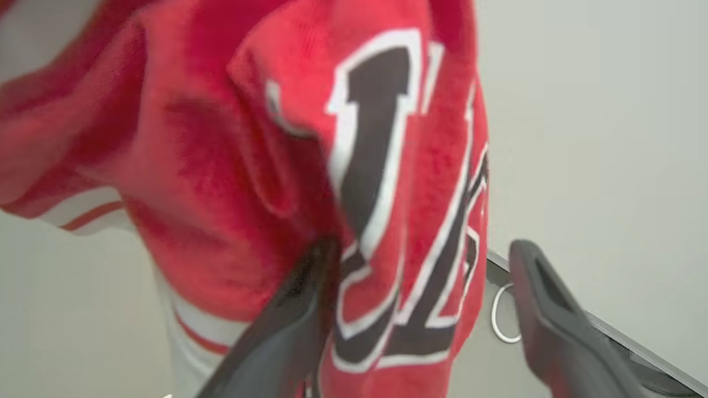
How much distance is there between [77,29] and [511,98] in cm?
61.9

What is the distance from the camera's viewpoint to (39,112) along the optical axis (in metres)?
0.098

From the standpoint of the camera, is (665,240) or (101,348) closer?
(665,240)

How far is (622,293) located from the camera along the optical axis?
58.6 cm

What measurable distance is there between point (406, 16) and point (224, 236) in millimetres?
59

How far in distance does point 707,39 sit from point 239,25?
54.9cm

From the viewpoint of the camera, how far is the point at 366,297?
8.6 centimetres

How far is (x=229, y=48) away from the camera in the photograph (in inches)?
3.44

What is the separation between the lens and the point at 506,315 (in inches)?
27.81

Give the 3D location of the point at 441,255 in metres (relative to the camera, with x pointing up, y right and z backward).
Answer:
(-0.012, 0.019, -0.093)

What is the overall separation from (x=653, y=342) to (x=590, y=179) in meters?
0.270

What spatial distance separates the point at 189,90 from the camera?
0.286 ft

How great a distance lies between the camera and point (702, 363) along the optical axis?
0.523 metres

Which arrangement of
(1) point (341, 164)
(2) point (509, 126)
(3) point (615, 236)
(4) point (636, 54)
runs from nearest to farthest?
1. (1) point (341, 164)
2. (4) point (636, 54)
3. (3) point (615, 236)
4. (2) point (509, 126)

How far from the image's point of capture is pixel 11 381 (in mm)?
573

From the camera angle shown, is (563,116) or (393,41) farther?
(563,116)

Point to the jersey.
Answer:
[237,136]

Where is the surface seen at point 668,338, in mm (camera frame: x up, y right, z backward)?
(-204, 459, -551)
